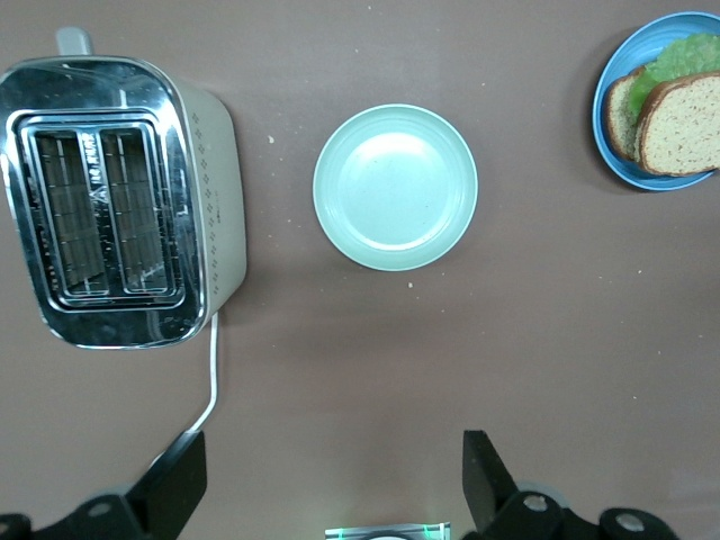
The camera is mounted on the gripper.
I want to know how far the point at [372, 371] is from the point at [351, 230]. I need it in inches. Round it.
8 inches
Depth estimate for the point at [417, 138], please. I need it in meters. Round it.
0.52 meters
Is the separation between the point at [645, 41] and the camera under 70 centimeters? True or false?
true
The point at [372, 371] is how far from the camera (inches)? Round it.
24 inches
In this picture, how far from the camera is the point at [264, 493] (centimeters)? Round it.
65 centimeters
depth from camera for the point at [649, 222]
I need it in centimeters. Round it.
57 centimeters
